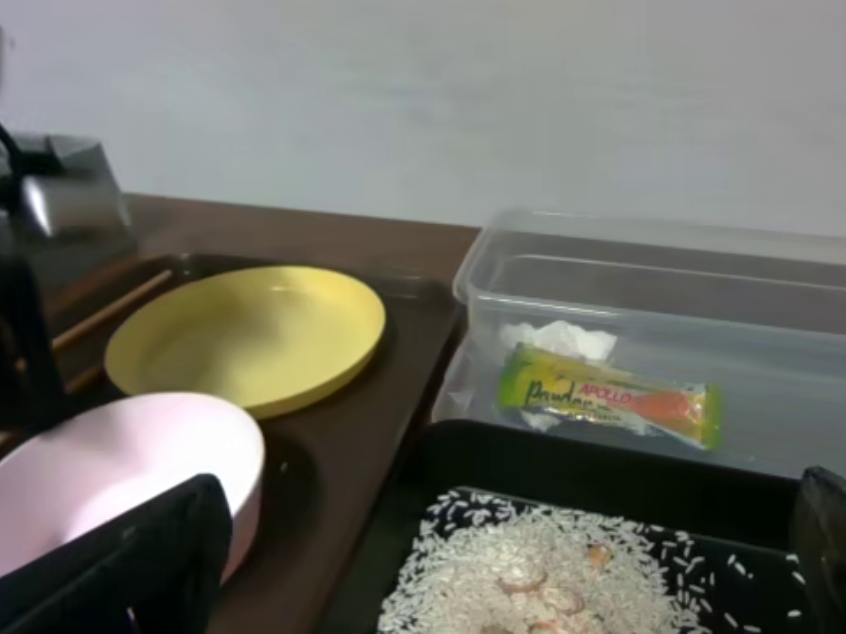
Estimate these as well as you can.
Q1. What's the straight-line gap from fingertip to the black tray at (728,504) in cm? A rough figure will do.
A1. Approximately 22 centimeters.

Q2. State the distance between the gripper fingertips and the yellow plate at (259,335). Use cm. A rough figure will do.
A2. Around 38 centimeters to the yellow plate at (259,335).

